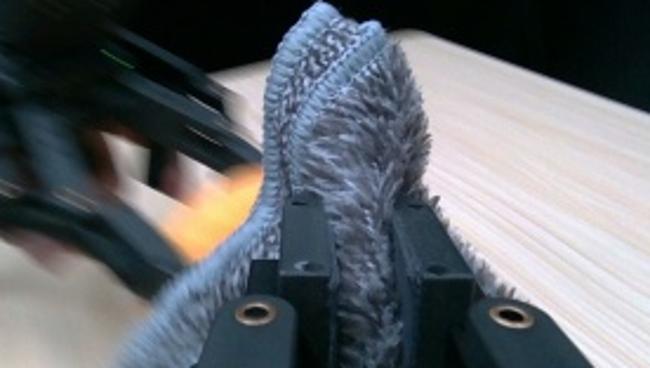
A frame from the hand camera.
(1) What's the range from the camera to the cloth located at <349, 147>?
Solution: approx. 0.095 m
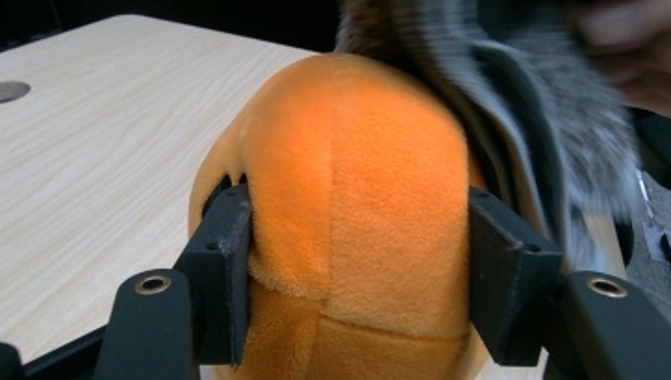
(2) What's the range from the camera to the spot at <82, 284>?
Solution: approx. 0.206 m
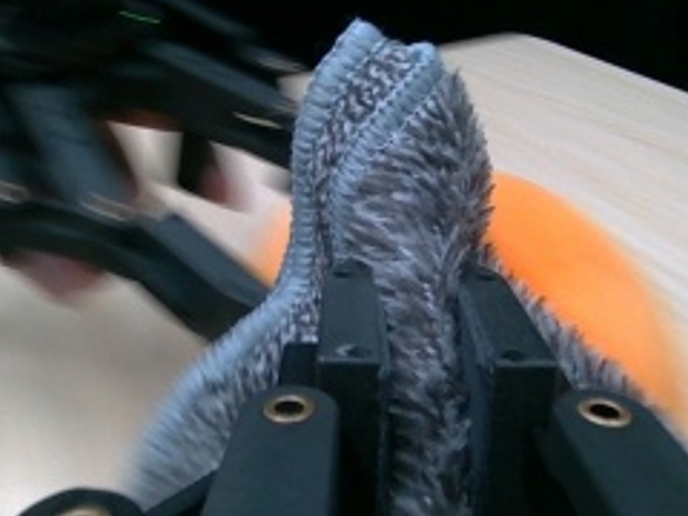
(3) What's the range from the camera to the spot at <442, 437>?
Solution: approx. 0.081 m
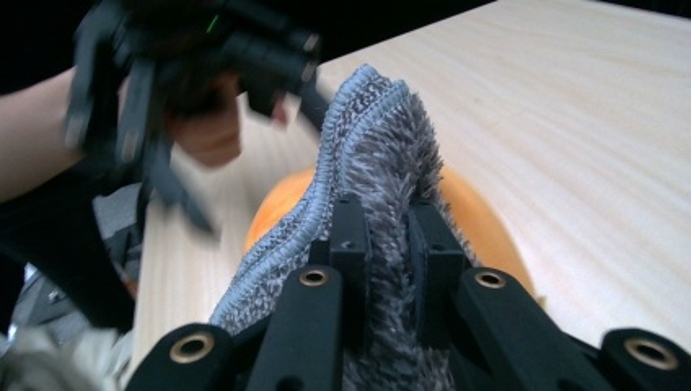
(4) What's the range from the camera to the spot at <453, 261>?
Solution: approx. 0.072 m
